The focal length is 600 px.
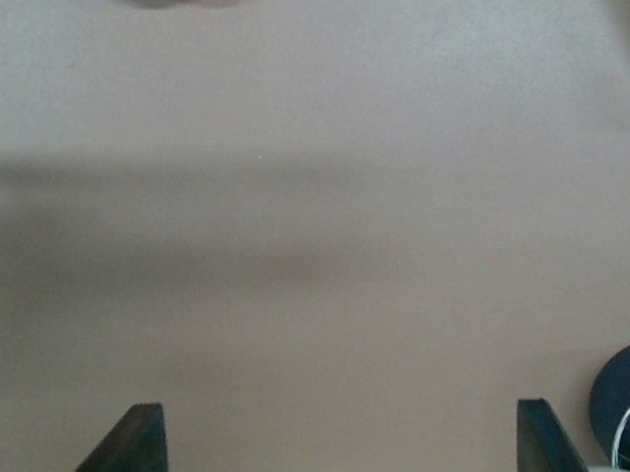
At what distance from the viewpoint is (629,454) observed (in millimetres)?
594

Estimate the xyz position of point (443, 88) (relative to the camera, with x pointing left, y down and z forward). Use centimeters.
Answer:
(-12.8, -14.6, 57.3)

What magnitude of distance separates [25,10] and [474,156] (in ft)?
1.532

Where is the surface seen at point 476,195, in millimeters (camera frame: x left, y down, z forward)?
(-166, -42, 596)

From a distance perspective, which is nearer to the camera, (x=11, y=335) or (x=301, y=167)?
(x=301, y=167)

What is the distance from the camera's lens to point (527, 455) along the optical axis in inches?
5.41

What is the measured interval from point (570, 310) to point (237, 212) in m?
0.367

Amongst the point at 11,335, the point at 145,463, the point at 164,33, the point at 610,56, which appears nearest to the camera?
the point at 145,463

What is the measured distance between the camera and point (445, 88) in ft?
1.878

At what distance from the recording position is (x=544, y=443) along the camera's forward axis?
0.125m

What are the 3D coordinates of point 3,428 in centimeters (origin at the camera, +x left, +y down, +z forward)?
(34.7, 21.5, 73.2)

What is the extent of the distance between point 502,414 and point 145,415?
58.5cm

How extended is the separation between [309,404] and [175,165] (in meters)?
0.297

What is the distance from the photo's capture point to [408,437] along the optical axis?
0.677 m

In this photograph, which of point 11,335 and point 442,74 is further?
point 11,335

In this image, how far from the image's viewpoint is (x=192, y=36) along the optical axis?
0.590 m

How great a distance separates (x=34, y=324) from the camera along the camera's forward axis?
0.693 meters

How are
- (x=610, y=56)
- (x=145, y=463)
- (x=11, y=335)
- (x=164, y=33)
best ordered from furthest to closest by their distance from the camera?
(x=11, y=335)
(x=164, y=33)
(x=610, y=56)
(x=145, y=463)

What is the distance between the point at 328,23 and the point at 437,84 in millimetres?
122

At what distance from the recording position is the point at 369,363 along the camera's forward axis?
2.161 feet

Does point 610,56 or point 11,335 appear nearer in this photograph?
point 610,56

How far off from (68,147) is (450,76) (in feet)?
1.291

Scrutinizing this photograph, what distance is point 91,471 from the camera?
4.95 inches
